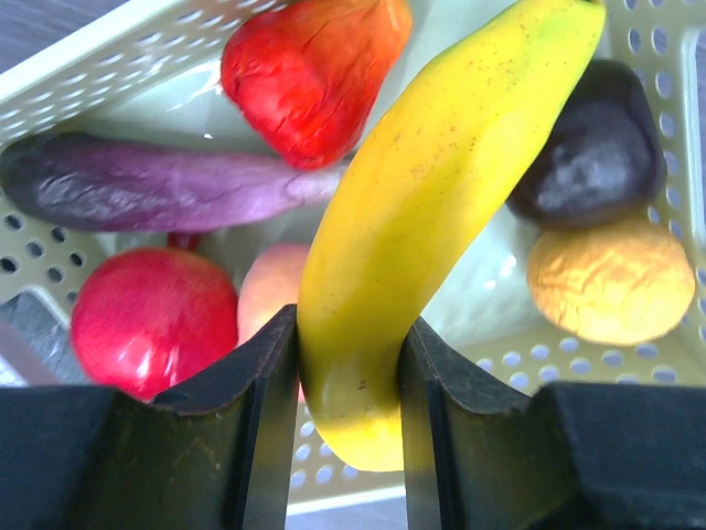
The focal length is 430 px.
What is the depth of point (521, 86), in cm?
8.9
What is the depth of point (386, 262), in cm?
9.9
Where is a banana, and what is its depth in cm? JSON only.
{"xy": [442, 160], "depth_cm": 9.0}
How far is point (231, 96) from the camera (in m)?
0.153
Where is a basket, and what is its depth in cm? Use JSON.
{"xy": [136, 74], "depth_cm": 16.4}
